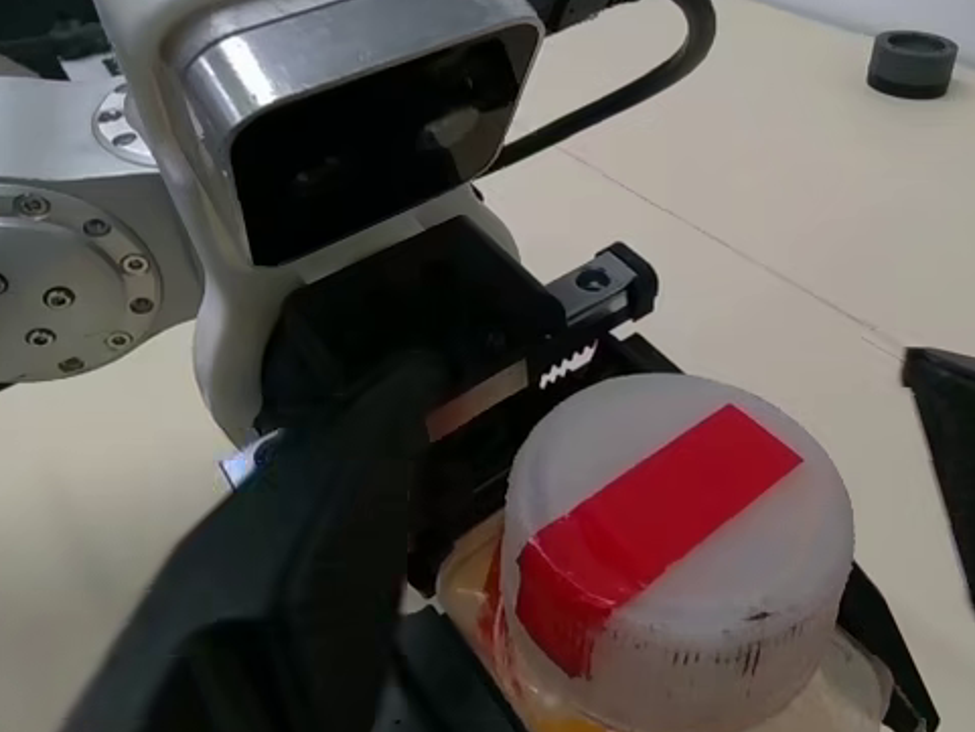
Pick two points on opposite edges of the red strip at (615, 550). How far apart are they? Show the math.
Actual size ≈ 3.8 cm
Endpoints: (532, 634), (748, 417)
Size in the image = √((748 - 532)² + (634 - 417)²) = 306 px
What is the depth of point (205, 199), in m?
0.102
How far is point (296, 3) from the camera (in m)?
0.084
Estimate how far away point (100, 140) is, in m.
0.165
